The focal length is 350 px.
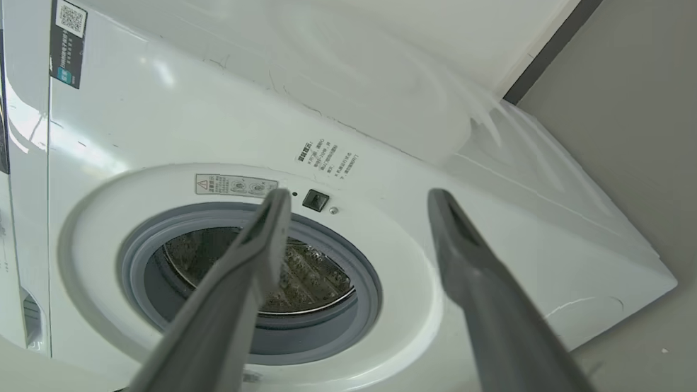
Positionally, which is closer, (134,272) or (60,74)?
(60,74)

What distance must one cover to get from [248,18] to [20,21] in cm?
19.2

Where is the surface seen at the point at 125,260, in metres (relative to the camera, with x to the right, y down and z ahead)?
(-0.273, 0.078, 0.432)

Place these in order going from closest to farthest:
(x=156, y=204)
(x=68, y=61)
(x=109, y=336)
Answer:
1. (x=68, y=61)
2. (x=156, y=204)
3. (x=109, y=336)

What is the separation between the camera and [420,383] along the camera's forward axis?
0.58 metres

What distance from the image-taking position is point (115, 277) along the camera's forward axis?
1.511 ft

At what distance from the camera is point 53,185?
1.130 ft

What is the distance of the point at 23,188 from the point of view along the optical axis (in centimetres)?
35.0

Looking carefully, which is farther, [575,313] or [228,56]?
[575,313]

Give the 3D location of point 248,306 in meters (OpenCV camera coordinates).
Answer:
(-0.023, 0.025, 0.080)

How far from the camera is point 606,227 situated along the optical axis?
0.45 meters

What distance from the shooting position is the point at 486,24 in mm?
794

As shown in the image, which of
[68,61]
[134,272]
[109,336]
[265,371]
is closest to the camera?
[68,61]

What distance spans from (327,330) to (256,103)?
427mm

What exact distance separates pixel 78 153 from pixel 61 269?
20.6cm

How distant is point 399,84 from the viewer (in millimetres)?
465

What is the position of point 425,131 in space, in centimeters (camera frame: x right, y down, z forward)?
(8.3, -7.0, 37.6)

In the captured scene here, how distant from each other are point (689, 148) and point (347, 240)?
1.725ft

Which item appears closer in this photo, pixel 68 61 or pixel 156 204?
pixel 68 61

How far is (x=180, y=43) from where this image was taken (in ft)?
0.85

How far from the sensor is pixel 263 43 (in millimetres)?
337

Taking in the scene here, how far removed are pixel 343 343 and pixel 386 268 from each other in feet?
0.60

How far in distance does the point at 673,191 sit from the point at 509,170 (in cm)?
29.1
